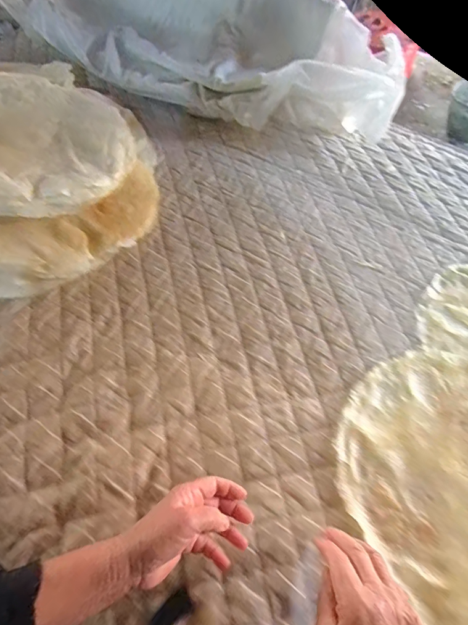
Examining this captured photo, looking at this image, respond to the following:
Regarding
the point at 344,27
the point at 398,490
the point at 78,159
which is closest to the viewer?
the point at 398,490

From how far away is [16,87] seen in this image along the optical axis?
741 mm

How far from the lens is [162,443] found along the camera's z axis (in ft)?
1.548

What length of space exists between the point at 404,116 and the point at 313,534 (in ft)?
3.453

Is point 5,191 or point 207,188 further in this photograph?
point 207,188

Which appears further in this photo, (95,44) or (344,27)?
(95,44)

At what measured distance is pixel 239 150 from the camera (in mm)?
823

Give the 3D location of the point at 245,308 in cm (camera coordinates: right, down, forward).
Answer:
(1.8, -0.5, 59.5)

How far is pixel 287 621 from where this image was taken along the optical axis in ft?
1.248

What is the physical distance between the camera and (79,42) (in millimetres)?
936

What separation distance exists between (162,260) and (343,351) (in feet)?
1.116

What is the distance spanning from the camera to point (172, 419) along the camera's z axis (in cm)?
49.1

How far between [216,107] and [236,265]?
0.397 metres

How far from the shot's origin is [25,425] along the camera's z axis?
1.573 feet

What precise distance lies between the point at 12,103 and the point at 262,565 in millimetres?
906

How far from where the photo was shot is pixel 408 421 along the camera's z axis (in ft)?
1.628

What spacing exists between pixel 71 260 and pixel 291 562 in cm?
52.9

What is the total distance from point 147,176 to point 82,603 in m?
0.643

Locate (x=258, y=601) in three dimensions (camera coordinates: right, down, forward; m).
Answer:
(0.026, 0.311, 0.386)

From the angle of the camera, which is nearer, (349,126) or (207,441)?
(207,441)

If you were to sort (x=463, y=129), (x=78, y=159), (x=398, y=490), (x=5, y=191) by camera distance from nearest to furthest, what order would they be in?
(x=398, y=490)
(x=5, y=191)
(x=78, y=159)
(x=463, y=129)

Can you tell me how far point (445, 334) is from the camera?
57.4 cm

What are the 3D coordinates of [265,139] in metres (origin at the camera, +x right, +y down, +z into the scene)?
(0.069, -0.377, 0.806)
